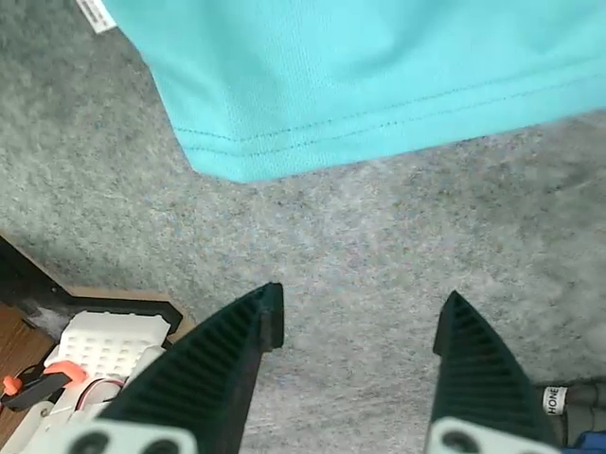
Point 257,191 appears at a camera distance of 18.8 centimetres.
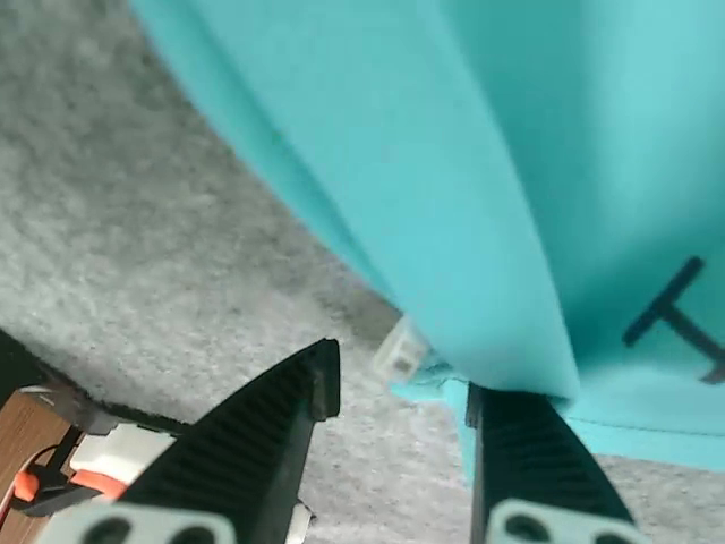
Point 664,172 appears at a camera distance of 7.6 centimetres.
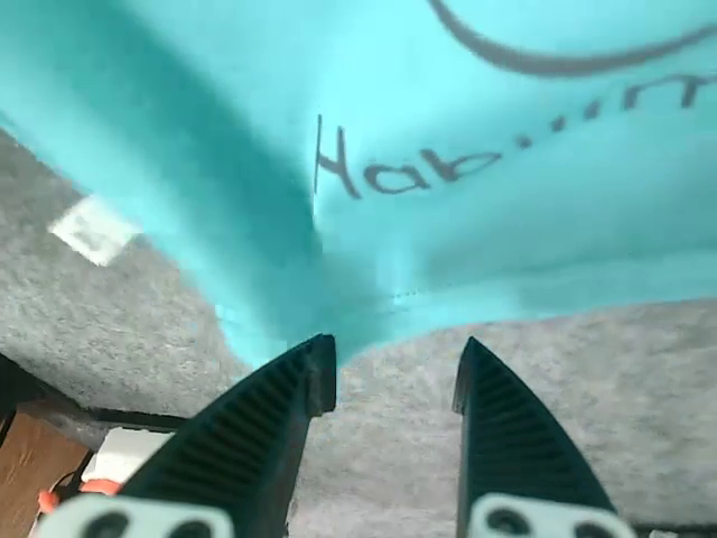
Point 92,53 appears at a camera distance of 11.8 centimetres.
